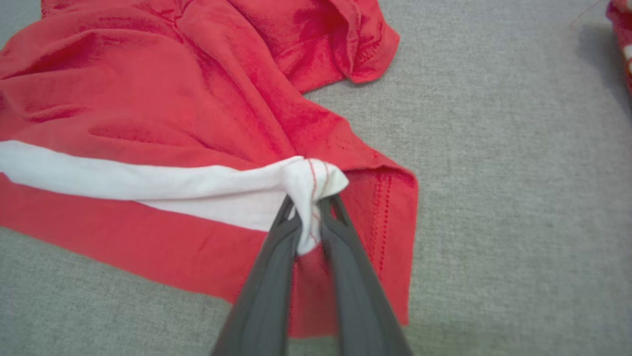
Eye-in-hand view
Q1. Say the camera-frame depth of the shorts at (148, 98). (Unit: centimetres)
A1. 13.5

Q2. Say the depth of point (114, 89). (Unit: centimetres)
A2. 14.1

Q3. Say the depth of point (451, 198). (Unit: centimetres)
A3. 11.2

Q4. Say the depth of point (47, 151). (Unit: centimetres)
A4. 11.3

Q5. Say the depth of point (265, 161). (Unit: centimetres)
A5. 11.3

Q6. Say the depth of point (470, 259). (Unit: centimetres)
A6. 10.3

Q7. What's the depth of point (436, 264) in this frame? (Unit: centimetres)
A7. 10.4

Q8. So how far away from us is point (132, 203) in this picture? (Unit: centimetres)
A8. 11.8

